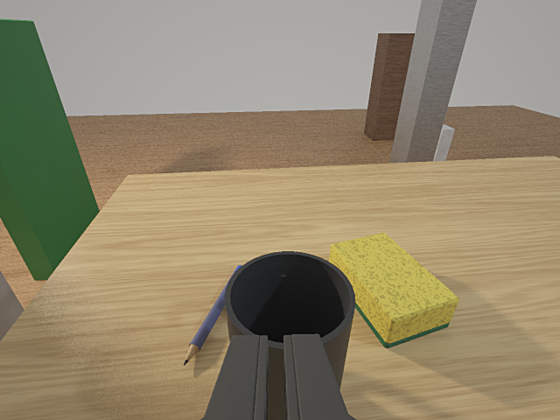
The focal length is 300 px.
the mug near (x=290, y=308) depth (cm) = 22
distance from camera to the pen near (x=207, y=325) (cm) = 27
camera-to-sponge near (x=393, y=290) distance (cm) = 27
